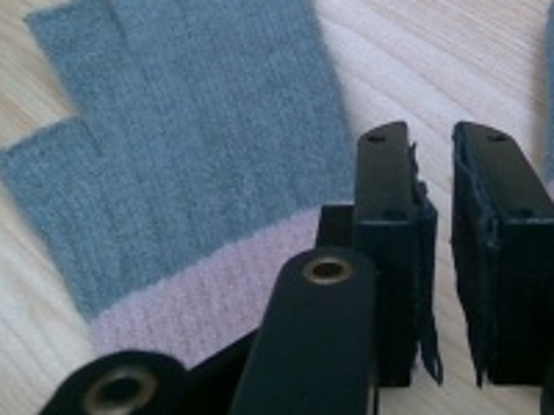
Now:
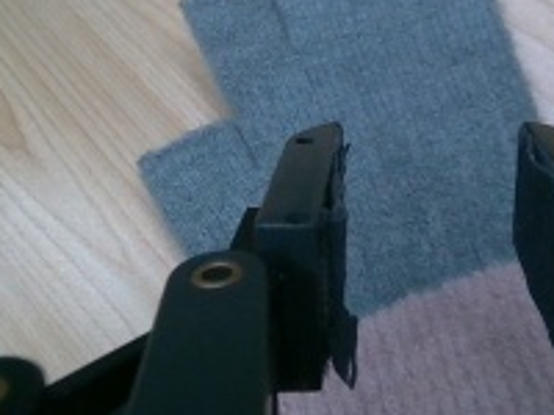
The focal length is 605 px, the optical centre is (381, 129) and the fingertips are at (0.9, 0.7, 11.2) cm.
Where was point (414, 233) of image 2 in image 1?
[231, 194]
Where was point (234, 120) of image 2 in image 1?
[80, 116]
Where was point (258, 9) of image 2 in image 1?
[98, 20]
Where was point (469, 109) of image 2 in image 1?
[282, 88]
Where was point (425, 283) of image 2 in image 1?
[239, 234]
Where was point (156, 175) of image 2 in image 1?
[8, 168]
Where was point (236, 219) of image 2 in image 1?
[81, 199]
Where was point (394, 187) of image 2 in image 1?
[214, 158]
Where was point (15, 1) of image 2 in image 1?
out of view
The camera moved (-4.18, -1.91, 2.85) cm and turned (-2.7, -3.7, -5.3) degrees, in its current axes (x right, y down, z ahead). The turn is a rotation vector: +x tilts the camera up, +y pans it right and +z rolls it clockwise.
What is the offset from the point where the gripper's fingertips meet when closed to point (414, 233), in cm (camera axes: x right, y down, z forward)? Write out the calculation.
Same point in image 1: (231, 194)
Lens distortion: small
With the camera's turn undone = (231, 194) rotated by (2.7, 3.7, 5.3) degrees = (268, 153)
Shift in x = 268 − 414 = -146 px
Pixels from centre = 268 − 381 = -113 px
Depth = (focal length × move right − pixels from centre × move ahead) ÷ shift = (605 × (-4.18) − (-113) × 2.85) ÷ (-146) = (-2528.9 − (-322.05)) ÷ (-146) = -2206.85 ÷ (-146) = 15.1 cm
Right of the camera = (x − centre x) × depth ÷ focal length = (414 − 381) × 15.1 ÷ 605 = 0.8 cm
Down from the camera = (y − centre y) × depth ÷ focal length = (233 − 129) × 15.1 ÷ 605 = 2.6 cm
Offset = (right, down, depth) − fingertips = (0.8, 2.6, 15.1) − (0.9, 0.7, 11.2) = (-0.1, 1.9, 3.9) cm
Would the fingertips close on that exact spot? no
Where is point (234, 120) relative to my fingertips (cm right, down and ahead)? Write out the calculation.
Same point in image 1: (80, 116)
Lens distortion: small
With the camera's turn undone = (80, 116) rotated by (2.7, 3.7, 5.3) degrees = (130, 63)
Shift in x = 130 − 234 = -104 px
Pixels from centre = 130 − 381 = -251 px
Depth = (focal length × move right − pixels from centre × move ahead) ÷ shift = (605 × (-4.18) − (-251) × 2.85) ÷ (-104) = (-2528.9 − (-715.35)) ÷ (-104) = -1813.55 ÷ (-104) = 17.4 cm
Right of the camera = (x − centre x) × depth ÷ focal length = (234 − 381) × 17.4 ÷ 605 = -4.2 cm
Down from the camera = (y − centre y) × depth ÷ focal length = (120 − 129) × 17.4 ÷ 605 = -0.3 cm
Offset = (right, down, depth) − fingertips = (-4.2, -0.3, 17.4) − (0.9, 0.7, 11.2) = (-5.1, -1.0, 6.2) cm
Would the fingertips close on that exact spot? no
